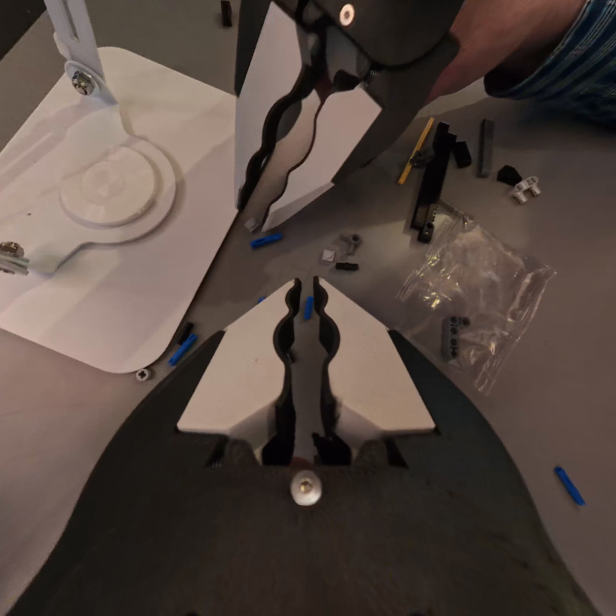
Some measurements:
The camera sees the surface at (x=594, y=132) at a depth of 24 centimetres.
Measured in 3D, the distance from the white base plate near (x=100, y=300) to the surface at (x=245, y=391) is 16 centimetres.
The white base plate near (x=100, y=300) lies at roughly 17 centimetres from the camera.
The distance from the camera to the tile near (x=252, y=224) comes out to 19 centimetres.
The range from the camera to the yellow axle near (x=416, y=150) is 21 centimetres.
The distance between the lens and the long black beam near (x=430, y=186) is 21 centimetres.
